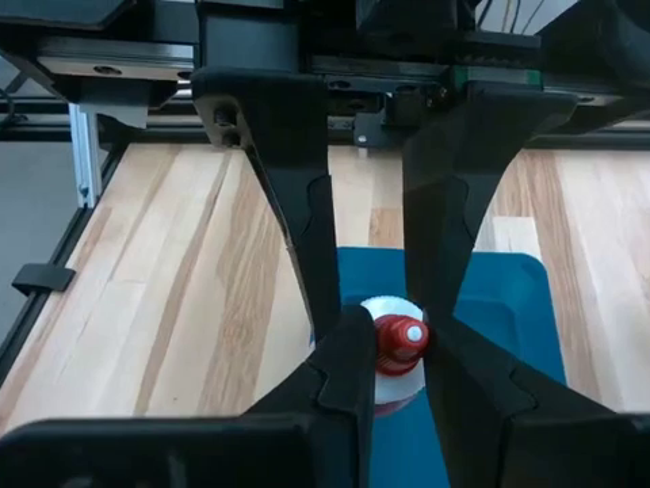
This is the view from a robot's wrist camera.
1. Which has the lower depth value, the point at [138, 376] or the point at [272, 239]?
the point at [138, 376]
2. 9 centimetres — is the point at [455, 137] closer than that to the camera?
no
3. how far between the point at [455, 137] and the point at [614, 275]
38.7 centimetres
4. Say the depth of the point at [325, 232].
11.2 centimetres
